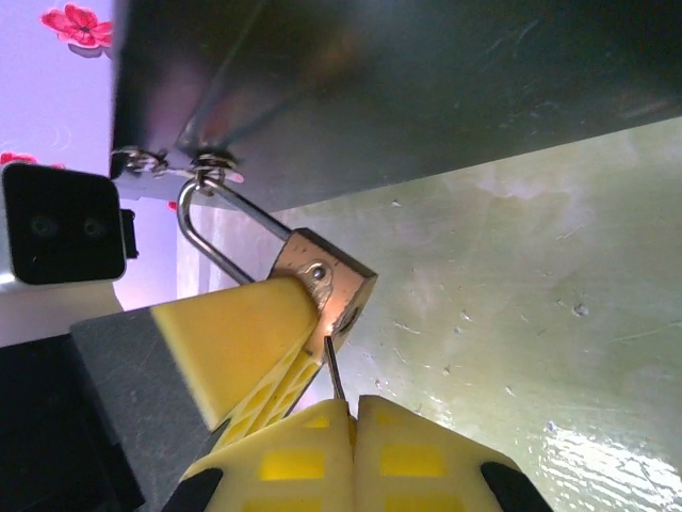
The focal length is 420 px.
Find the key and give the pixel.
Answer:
(334, 369)

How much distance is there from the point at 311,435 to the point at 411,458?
0.70 inches

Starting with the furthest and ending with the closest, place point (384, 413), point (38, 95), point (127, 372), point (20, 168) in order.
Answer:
point (38, 95) → point (20, 168) → point (127, 372) → point (384, 413)

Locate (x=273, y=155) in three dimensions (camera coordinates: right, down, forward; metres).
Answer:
(-0.022, -0.031, 0.127)

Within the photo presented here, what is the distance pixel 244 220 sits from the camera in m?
0.346

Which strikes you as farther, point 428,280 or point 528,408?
point 428,280

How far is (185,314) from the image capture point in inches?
4.06

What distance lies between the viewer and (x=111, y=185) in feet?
0.549

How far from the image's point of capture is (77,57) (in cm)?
69.7

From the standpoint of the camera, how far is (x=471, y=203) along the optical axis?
5.16 inches

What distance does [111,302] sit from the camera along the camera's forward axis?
0.160m

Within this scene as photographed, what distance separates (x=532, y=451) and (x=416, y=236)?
0.078 metres

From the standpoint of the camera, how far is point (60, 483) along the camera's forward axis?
112 millimetres

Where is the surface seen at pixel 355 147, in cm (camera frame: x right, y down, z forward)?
(0.3, -3.0, 11.5)

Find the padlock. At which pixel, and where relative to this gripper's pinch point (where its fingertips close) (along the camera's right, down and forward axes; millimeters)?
(328, 280), offset (-6, -30, 17)

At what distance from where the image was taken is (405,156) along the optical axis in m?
0.122

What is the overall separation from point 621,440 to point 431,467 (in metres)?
0.051

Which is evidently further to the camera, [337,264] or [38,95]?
[38,95]

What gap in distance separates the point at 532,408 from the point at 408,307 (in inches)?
2.28
